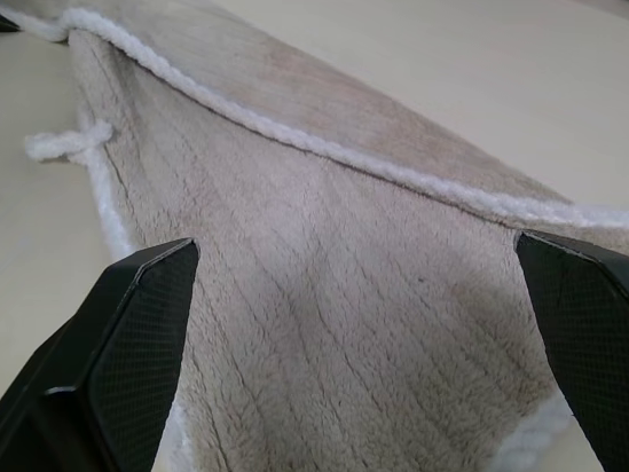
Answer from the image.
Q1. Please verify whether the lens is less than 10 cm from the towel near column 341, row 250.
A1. Nope.

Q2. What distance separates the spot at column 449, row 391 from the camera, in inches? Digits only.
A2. 5.6

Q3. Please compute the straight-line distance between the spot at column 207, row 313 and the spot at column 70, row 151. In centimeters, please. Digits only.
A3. 11.2

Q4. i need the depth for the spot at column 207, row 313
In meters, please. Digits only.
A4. 0.156

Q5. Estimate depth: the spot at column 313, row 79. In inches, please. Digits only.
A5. 10.5

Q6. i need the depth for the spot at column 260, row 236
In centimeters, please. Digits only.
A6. 18.1

